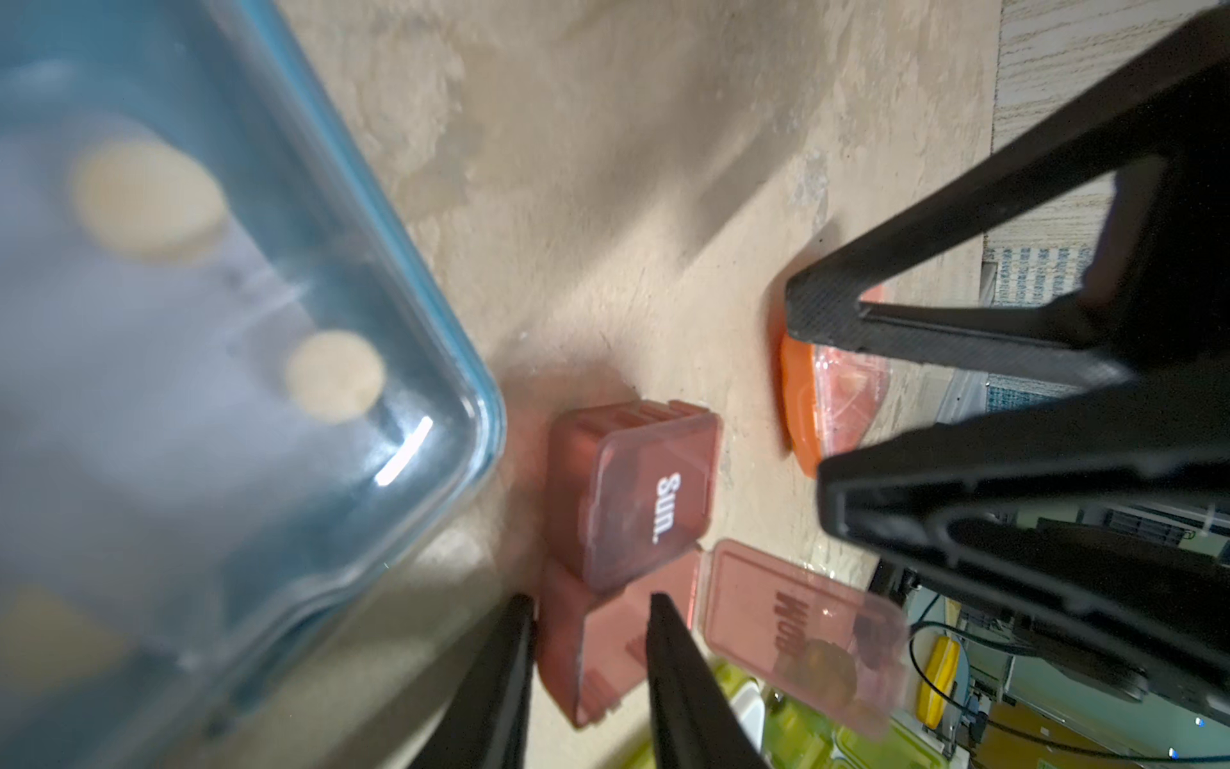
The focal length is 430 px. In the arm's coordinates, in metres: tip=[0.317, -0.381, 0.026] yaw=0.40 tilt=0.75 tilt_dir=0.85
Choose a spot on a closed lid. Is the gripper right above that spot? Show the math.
Closed lid: at (656, 507)
Where the gripper would land: (595, 616)
Gap right in the picture ≈ 0.010 m
Gap up in the picture ≈ 0.024 m
Picture right, in the arm's axes = (cos(yaw), sin(yaw)) = (cos(0.40), sin(0.40)) = (0.921, 0.389)
Picture up, in the arm's axes = (-sin(yaw), cos(yaw)) = (-0.389, 0.921)
Move = gap right × picture right + gap up × picture up = 0.010 × (0.921, 0.389) + 0.024 × (-0.389, 0.921) = (0.000, 0.026) m
Target = tip + move = (0.317, -0.381) + (0.000, 0.026) = (0.317, -0.355) m
Distance to move = √(0.000² + 0.026²) = 0.026 m
Lined up (within 0.02 m)? 0.026 ≥ 0.02, so no
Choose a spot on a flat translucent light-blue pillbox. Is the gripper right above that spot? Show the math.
Flat translucent light-blue pillbox: at (234, 334)
Where the gripper would land: (595, 616)
Gap right in the picture ≈ -0.055 m
Gap up in the picture ≈ 0.061 m
Picture right, in the arm's axes = (cos(yaw), sin(yaw)) = (cos(0.40), sin(0.40)) = (0.921, 0.389)
Picture up, in the arm's axes = (-sin(yaw), cos(yaw)) = (-0.389, 0.921)
Move = gap right × picture right + gap up × picture up = -0.055 × (0.921, 0.389) + 0.061 × (-0.389, 0.921) = (-0.074, 0.035) m
Target = tip + move = (0.317, -0.381) + (-0.074, 0.035) = (0.243, -0.346) m
Distance to move = √((-0.074)² + 0.035²) = 0.082 m
Lined up (within 0.02 m)? 0.082 ≥ 0.02, so no
